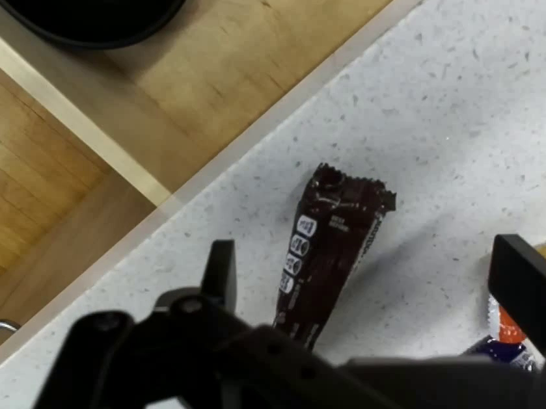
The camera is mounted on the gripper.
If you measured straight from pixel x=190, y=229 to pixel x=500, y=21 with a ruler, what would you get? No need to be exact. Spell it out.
Fifteen centimetres
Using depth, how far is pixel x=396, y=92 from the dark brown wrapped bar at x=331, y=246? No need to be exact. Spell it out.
Six centimetres
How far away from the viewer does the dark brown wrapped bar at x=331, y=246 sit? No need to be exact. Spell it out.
Eighteen centimetres
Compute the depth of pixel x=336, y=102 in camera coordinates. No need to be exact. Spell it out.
Eighteen centimetres
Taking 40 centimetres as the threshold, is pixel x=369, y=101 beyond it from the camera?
No
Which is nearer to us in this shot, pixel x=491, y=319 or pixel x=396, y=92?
Pixel x=396, y=92
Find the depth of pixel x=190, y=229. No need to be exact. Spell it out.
Twenty-one centimetres
